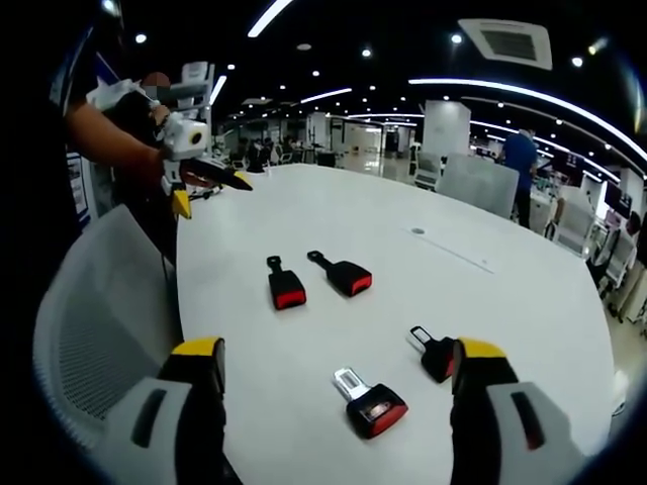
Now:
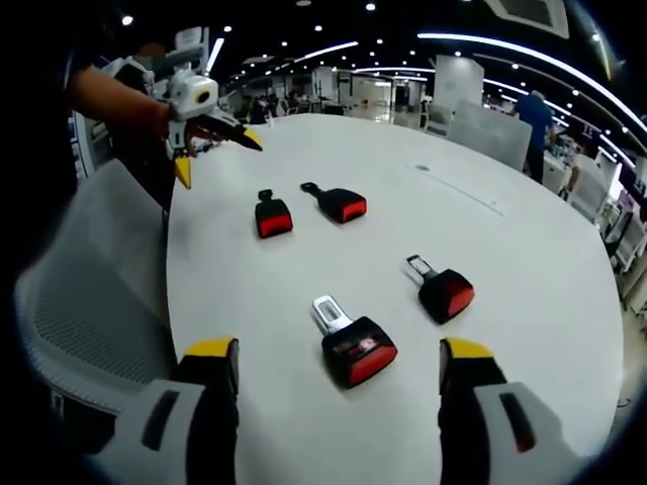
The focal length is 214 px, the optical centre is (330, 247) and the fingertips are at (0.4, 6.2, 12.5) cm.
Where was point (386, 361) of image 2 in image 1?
[400, 416]
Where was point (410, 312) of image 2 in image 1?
[415, 375]
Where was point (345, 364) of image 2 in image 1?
[367, 422]
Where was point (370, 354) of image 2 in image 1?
[387, 412]
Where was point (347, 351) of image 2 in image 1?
[368, 412]
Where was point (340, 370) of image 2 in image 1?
[363, 428]
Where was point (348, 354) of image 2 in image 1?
[369, 415]
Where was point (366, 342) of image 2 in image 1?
[383, 403]
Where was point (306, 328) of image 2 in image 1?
[331, 396]
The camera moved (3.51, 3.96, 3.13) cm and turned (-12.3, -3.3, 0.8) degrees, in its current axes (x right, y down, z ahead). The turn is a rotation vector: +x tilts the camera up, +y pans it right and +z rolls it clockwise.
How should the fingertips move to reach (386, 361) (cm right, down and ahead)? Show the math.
Same point in image 1: (400, 416)
Lens distortion: too large to triangulate
Estimated depth ~ 14.4 cm
Right of the camera ~ 4.3 cm
Down from the camera ~ 8.7 cm
Offset = (right, down, depth) - fingertips = (4.3, 8.7, 14.4) - (0.4, 6.2, 12.5) = (3.9, 2.5, 1.9) cm
Between the fingers? no
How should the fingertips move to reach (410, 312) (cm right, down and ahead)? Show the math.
Same point in image 1: (415, 375)
Lens distortion: too large to triangulate
Estimated depth ~ 19.7 cm
Right of the camera ~ 8.0 cm
Down from the camera ~ 6.5 cm
Offset = (right, down, depth) - fingertips = (8.0, 6.5, 19.7) - (0.4, 6.2, 12.5) = (7.6, 0.3, 7.2) cm
Between the fingers? no
